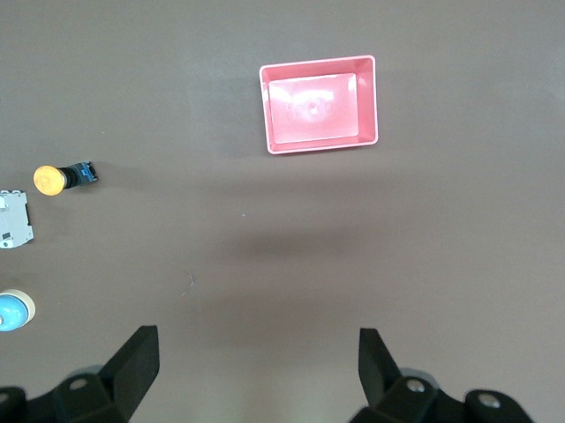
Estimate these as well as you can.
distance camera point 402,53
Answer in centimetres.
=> 48.3 cm
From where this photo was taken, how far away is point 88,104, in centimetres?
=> 48.6 cm
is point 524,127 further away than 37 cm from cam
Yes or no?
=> Yes
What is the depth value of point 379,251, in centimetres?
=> 54.9 cm
